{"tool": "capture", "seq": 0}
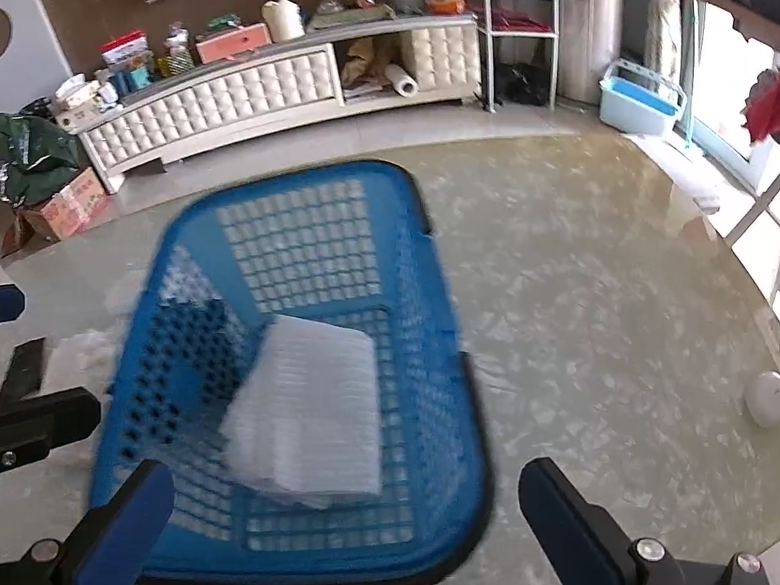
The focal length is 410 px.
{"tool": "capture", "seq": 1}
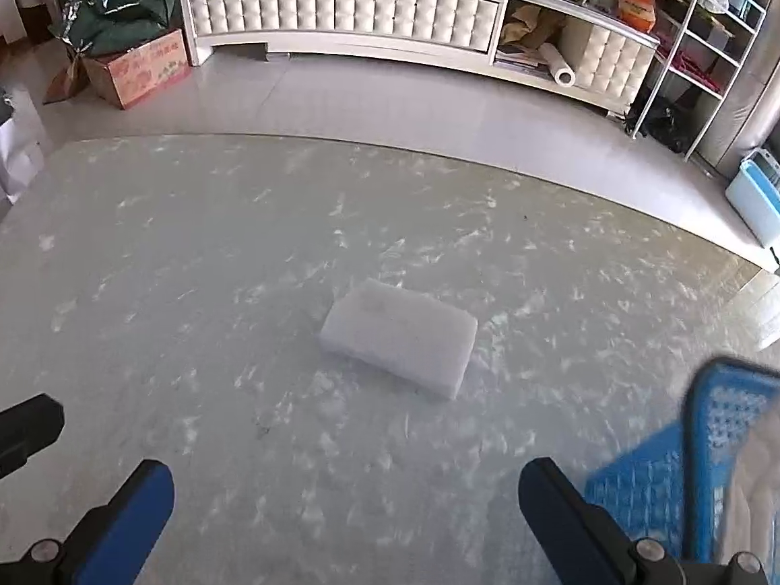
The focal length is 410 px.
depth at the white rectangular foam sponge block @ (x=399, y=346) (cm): 23.4
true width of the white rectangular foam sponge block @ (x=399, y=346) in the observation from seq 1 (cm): 5.1
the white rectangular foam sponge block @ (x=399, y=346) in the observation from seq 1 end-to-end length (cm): 8.6
